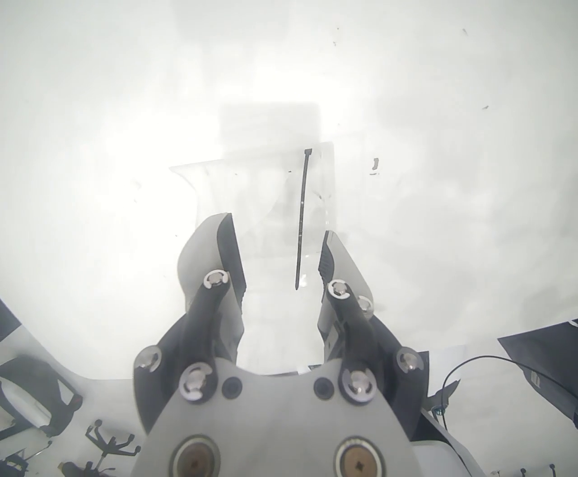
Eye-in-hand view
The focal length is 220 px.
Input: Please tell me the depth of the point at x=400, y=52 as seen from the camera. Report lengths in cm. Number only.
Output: 12.1
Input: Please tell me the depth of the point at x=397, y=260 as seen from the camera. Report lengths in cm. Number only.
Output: 18.1
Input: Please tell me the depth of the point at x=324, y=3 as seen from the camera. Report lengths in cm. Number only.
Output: 11.4
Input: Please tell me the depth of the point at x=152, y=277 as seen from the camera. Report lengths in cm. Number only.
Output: 20.9
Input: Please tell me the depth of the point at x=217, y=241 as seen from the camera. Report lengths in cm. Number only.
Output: 10.4
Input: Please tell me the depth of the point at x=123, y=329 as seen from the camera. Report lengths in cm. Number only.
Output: 24.7
